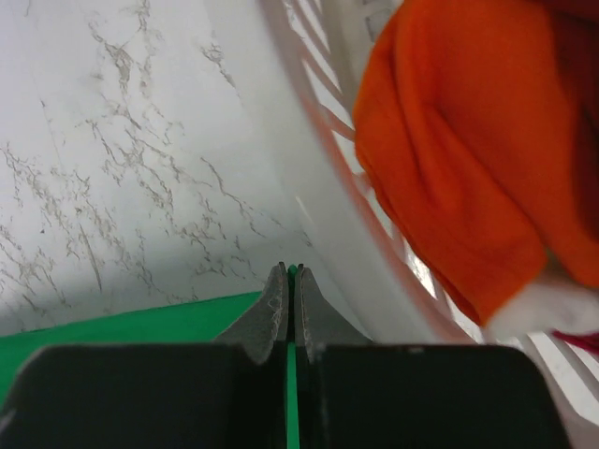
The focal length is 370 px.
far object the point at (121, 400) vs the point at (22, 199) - the point at (22, 199)
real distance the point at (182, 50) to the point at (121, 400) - 0.26 m
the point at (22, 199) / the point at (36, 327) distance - 0.10 m
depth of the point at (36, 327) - 0.29 m
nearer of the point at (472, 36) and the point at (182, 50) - the point at (472, 36)
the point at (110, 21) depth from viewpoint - 0.25 m
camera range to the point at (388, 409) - 0.03 m
